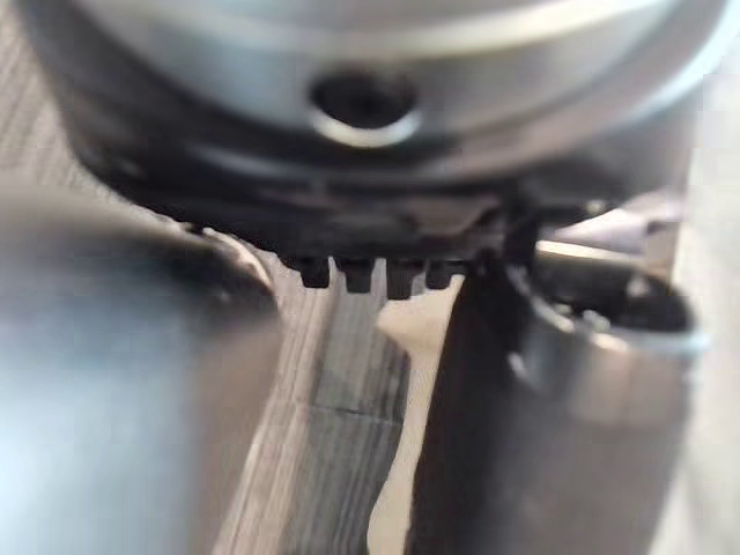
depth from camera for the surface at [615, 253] That's 2.3 inches.
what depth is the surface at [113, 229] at About 2.8 inches.
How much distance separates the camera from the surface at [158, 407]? Maybe 2.5 inches.
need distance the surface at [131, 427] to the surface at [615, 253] The distance is about 3.4 inches.
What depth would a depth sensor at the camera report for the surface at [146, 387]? 2.4 inches from the camera.
